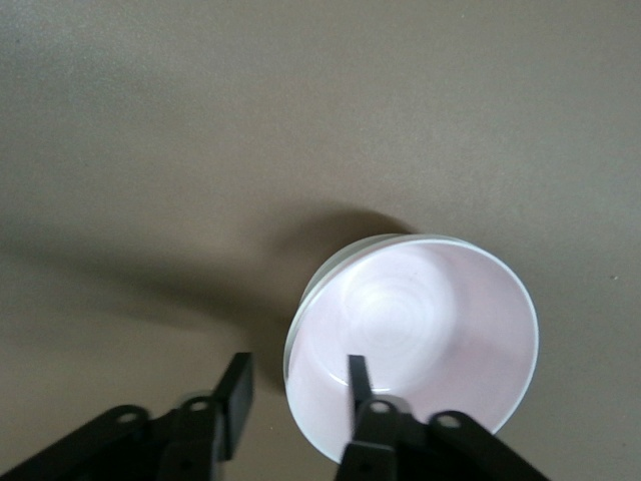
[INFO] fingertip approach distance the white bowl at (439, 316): 3.6 centimetres
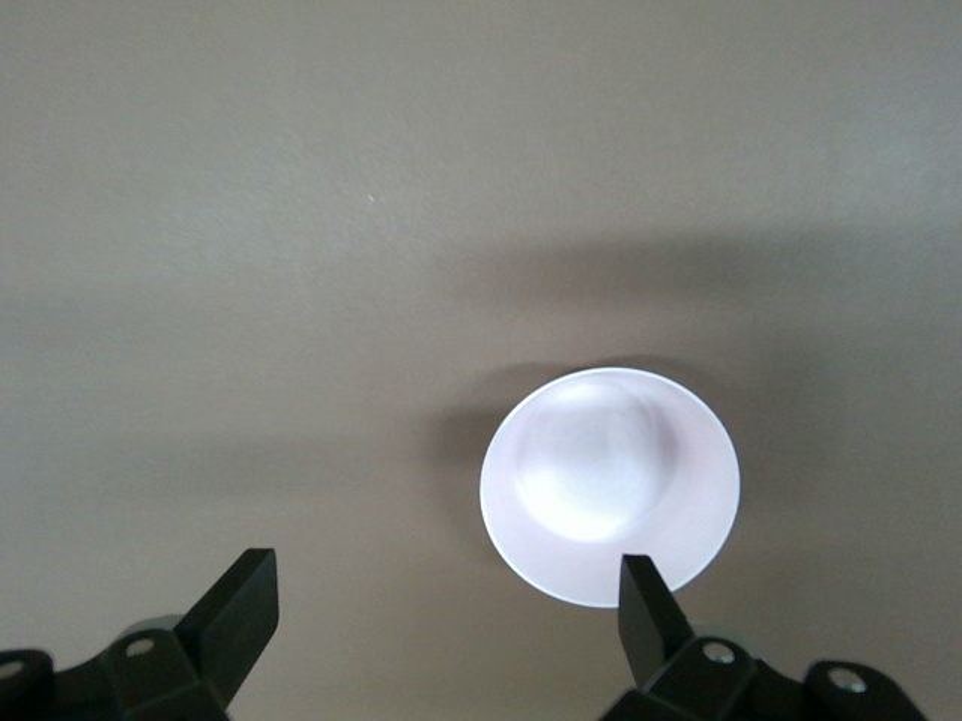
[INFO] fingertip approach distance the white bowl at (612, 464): 14.8 centimetres
